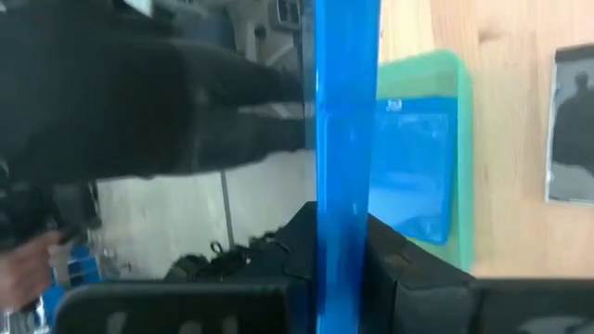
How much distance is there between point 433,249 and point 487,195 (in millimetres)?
91

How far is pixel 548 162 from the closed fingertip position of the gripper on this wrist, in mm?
294

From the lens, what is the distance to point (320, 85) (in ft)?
0.210

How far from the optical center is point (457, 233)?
351mm

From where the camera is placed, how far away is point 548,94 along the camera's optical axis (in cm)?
28.5

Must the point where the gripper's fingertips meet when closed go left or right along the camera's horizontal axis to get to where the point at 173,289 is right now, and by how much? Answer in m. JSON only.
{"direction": "left", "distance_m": 0.024}

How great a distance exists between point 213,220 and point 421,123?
2008mm

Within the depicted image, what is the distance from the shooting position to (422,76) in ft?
1.197

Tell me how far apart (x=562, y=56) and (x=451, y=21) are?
11.3 cm

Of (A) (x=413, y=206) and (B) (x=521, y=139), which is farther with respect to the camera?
(A) (x=413, y=206)

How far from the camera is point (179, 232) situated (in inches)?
101.01

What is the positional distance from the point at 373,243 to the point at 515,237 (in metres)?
0.330

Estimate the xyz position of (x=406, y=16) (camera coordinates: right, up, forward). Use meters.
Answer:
(0.138, 0.188, 0.373)

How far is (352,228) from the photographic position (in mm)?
72

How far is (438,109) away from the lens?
34.8 centimetres

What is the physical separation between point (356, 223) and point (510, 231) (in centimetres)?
33.2

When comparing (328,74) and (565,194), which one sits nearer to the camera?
(328,74)

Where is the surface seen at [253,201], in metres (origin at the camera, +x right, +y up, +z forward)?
(-0.257, -0.220, 1.826)

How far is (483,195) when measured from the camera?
1.091ft

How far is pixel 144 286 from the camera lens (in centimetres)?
3.3

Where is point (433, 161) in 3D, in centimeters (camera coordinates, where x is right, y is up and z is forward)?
(16.6, 0.5, 36.0)

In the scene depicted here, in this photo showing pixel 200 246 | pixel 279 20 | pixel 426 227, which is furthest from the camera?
pixel 200 246

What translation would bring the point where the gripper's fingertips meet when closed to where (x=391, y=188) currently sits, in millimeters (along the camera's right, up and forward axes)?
(116, -12, 289)

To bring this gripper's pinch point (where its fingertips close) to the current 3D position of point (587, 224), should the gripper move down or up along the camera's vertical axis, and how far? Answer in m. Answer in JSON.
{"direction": "down", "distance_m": 0.036}

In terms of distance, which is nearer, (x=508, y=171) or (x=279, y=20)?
(x=508, y=171)

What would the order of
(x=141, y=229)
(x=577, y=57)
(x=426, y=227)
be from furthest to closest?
(x=141, y=229)
(x=426, y=227)
(x=577, y=57)

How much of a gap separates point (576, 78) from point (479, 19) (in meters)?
0.110
